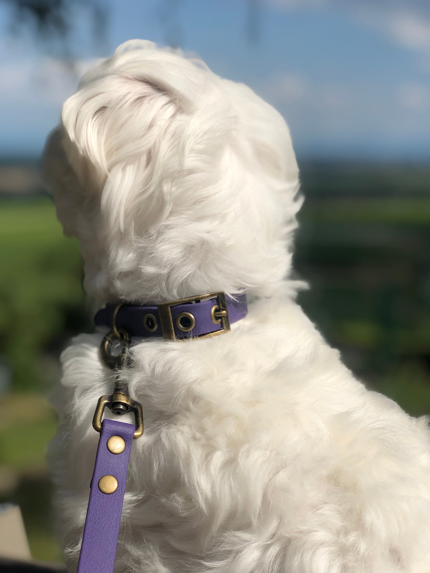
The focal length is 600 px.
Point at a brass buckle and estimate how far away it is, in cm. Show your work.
Location: (191, 299)
Endpoints: (160, 320), (227, 310)
Size in the image = √((227 - 160)² + (320 - 310)²) = 68 px
True size ≈ 4.1 cm
Distance from the camera = focal length × true size / size in the image = 600 × 4.1 / 68 = 36.2 cm
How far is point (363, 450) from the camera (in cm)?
31.9
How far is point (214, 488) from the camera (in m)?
0.319
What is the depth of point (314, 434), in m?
0.322
